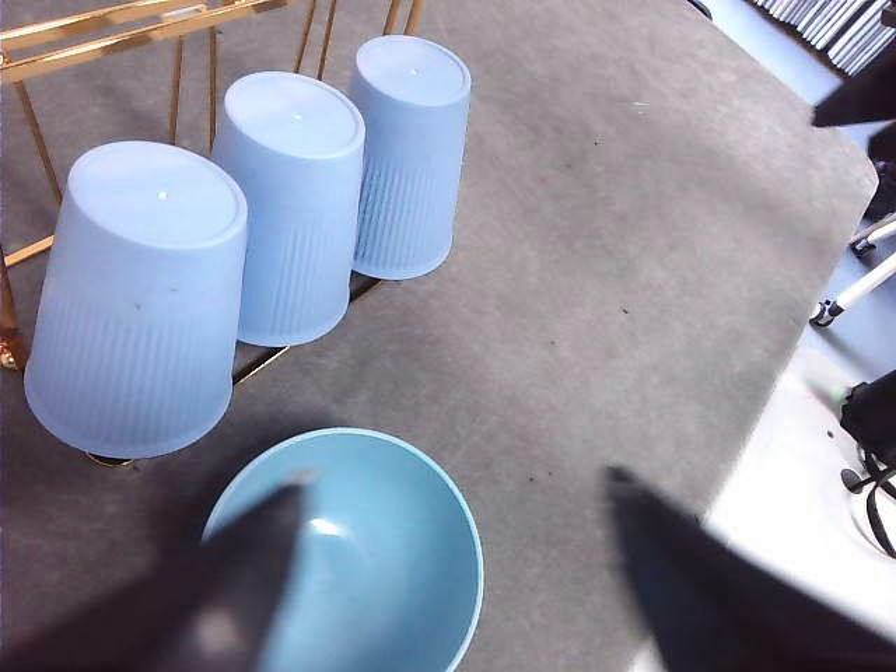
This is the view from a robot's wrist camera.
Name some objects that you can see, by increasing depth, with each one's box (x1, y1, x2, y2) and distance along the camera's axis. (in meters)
1. light blue plastic cup: [25, 141, 246, 458], 0.229 m
2. light blue plastic cup: [213, 71, 364, 346], 0.256 m
3. light blue plastic cup: [350, 35, 472, 280], 0.299 m
4. light blue bowl: [204, 428, 483, 672], 0.315 m

